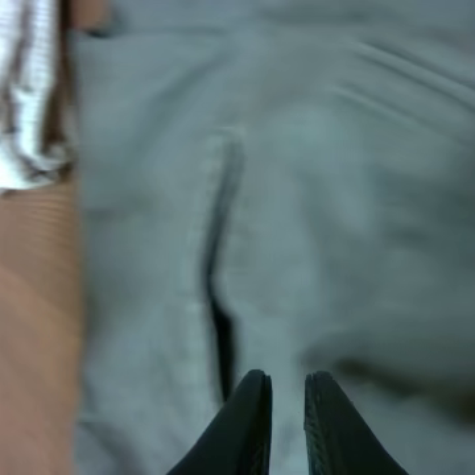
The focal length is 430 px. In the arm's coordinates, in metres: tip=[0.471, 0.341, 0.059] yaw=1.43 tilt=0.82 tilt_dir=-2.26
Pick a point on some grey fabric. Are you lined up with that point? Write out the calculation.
Grey fabric: at (403, 140)
Spot straight below the gripper: (405, 341)
Offset right in the image ≈ -0.001 m
Offset up in the image ≈ 0.063 m
Image right, in the arm's axes = (cos(yaw), sin(yaw)) = (cos(1.43), sin(1.43)) = (0.140, 0.990)
Image up, in the arm's axes = (-sin(yaw), cos(yaw)) = (-0.990, 0.140)
Move = offset right × image right + offset up × image up = -0.001 × (0.140, 0.990) + 0.063 × (-0.990, 0.140) = (-0.063, 0.008) m
New position = tip + move = (0.471, 0.341) + (-0.063, 0.008) = (0.408, 0.349) m
Distance to move = √((-0.063)² + 0.008²) = 0.064 m
Lined up (within 0.02 m)? 0.064 ≥ 0.02, so no
